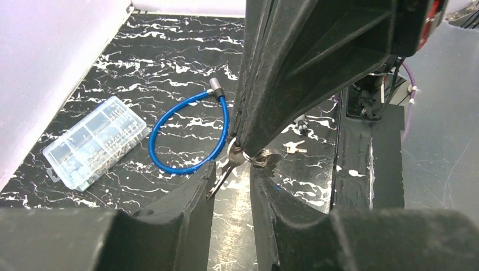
fingertips—the key at (235, 157) distance? A rough figure will do. Answer: About 3 centimetres.
